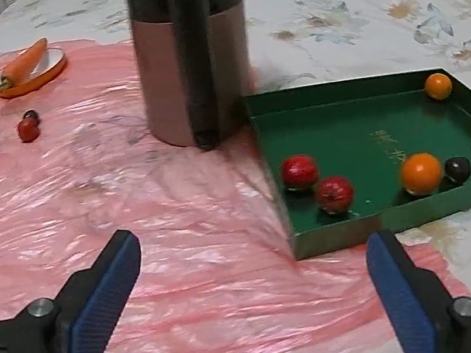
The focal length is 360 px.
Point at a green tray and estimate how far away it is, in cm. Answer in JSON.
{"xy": [359, 128], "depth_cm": 41.2}
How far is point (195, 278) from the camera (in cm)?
25.0
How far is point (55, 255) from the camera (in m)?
0.272
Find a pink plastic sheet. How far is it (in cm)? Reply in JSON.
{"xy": [222, 308], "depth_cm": 22.8}
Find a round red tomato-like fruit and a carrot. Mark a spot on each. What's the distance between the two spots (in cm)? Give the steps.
Round red tomato-like fruit: at (297, 170), depth ~ 32.2 cm
Carrot: at (18, 71), depth ~ 56.1 cm
Gap in the image plane ~ 50.5 cm
Depth gap = 56.1 - 32.2 = 23.9 cm
Distance = sqrt(gap in the image plane**2 + depth gap**2) = sqrt(50.5**2 + 23.9**2) = 55.9 cm
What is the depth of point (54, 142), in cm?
42.6
